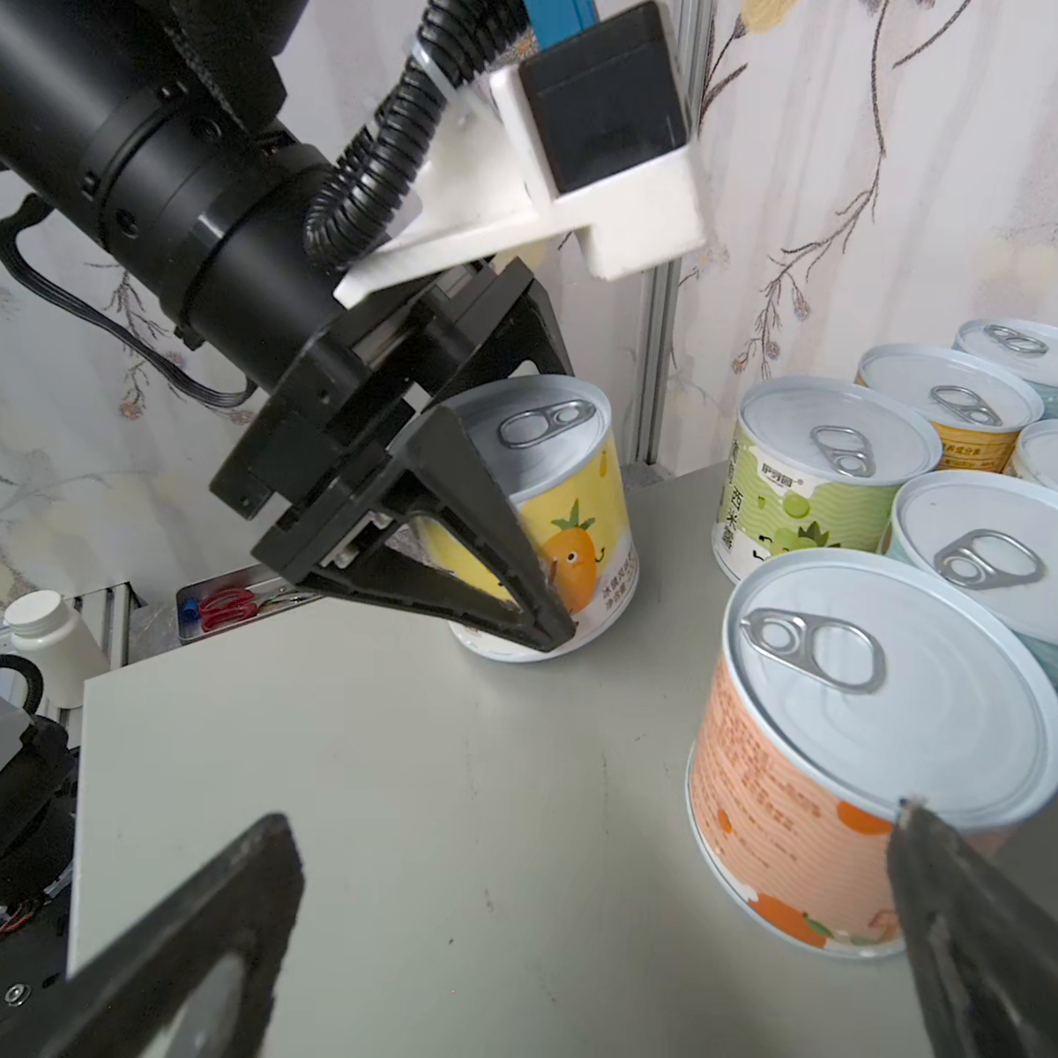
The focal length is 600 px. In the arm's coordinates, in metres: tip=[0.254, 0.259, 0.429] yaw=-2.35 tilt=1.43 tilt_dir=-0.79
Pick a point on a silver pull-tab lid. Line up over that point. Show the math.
Silver pull-tab lid: pixel (523, 450)
Where the gripper would land: (568, 1027)
Error right in the picture ≈ -0.019 m
Error up in the picture ≈ 0.118 m
Picture right, in the arm's axes = (cos(yaw), sin(yaw)) = (cos(-2.35), sin(-2.35)) = (-0.703, -0.711)
Picture up, in the arm's axes = (-sin(yaw), cos(yaw)) = (0.711, -0.703)
Move = error right × picture right + error up × picture up = -0.019 × (-0.703, -0.711) + 0.118 × (0.711, -0.703) = (0.097, -0.069) m
Target = tip + move = (0.254, 0.259) + (0.097, -0.069) = (0.351, 0.190) m
Distance to move = √(0.097² + (-0.069)²) = 0.119 m
Lined up before moving (within 0.02 m)? 0.119 ≥ 0.02, so no
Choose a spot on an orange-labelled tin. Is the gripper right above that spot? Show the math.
Orange-labelled tin: pixel (849, 733)
Where the gripper would land: (568, 1027)
Error right in the picture ≈ 0.057 m
Error up in the picture ≈ 0.031 m
Picture right, in the arm's axes = (cos(yaw), sin(yaw)) = (cos(-2.35), sin(-2.35)) = (-0.703, -0.711)
Picture up, in the arm's axes = (-sin(yaw), cos(yaw)) = (0.711, -0.703)
Move = error right × picture right + error up × picture up = 0.057 × (-0.703, -0.711) + 0.031 × (0.711, -0.703) = (-0.018, -0.062) m
Target = tip + move = (0.254, 0.259) + (-0.018, -0.062) = (0.236, 0.197) m
Distance to move = √((-0.018)² + (-0.062)²) = 0.065 m
Lined up (within 0.02 m)? 0.065 ≥ 0.02, so no
